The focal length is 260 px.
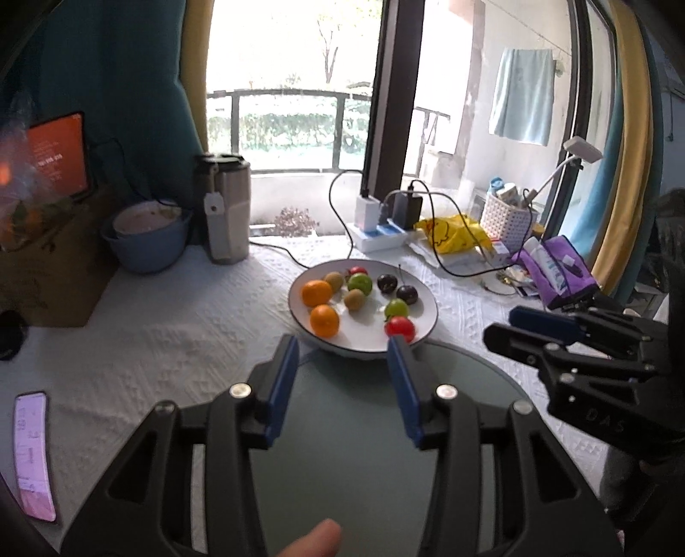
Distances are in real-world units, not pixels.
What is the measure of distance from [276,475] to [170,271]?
1.104 feet

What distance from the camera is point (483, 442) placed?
0.213 ft

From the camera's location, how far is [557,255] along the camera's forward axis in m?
0.425

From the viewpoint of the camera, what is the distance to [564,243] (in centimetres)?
44.0

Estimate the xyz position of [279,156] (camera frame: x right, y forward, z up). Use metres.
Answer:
(-0.442, 1.744, 0.882)

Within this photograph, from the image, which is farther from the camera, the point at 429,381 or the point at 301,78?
the point at 301,78

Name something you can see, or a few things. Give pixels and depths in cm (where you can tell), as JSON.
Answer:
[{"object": "green fruit", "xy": [359, 282], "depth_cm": 33.3}, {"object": "white plate", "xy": [423, 300], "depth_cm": 32.9}, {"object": "phone", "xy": [31, 454]}]

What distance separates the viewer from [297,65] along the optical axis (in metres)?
1.346

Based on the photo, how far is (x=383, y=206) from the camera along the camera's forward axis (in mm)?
485

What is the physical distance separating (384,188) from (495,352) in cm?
46.4

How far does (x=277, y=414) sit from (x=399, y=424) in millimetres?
170

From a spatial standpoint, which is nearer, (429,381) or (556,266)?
(429,381)

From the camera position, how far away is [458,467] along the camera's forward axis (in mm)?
48

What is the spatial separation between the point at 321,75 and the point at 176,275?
1.783 metres

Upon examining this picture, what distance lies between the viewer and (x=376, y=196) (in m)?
0.542

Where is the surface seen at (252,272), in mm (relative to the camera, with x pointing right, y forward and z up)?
(-133, 383, 7)

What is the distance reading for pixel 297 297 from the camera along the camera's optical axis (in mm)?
311

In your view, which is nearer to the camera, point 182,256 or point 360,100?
point 182,256
